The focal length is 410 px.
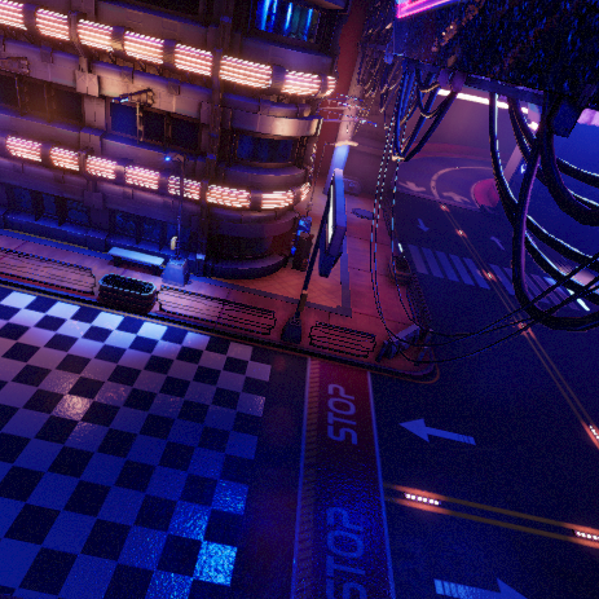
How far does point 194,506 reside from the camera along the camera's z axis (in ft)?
35.5

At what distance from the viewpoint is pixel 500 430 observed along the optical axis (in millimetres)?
16461

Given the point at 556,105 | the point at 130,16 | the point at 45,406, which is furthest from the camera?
the point at 130,16

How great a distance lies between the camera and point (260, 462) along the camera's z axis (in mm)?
12505

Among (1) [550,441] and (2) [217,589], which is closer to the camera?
(2) [217,589]

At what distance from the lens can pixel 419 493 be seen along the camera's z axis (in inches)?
511

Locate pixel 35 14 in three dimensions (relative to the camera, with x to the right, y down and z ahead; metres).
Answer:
(-9.33, -9.96, 14.88)

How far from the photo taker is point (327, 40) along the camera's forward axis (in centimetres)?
1789

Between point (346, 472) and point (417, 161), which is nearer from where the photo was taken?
point (346, 472)

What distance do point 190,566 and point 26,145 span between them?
17.3 m

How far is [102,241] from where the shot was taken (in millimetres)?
19962

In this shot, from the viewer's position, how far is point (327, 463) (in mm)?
13089

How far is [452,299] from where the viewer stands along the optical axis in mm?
25404

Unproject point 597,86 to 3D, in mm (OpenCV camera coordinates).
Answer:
(2246, -1598, 3380)

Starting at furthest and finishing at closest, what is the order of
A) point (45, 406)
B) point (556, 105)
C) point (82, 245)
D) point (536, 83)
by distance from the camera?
point (82, 245)
point (45, 406)
point (536, 83)
point (556, 105)

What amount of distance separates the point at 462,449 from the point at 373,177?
28938mm

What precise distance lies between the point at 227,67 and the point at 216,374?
440 inches

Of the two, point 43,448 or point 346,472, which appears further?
point 346,472

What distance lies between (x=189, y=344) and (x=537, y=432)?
1448 cm

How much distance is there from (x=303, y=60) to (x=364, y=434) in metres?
14.4

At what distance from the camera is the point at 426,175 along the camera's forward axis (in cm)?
5321

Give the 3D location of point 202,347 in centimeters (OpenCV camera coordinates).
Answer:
(-393, 199, 1640)

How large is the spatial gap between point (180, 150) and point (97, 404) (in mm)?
11277
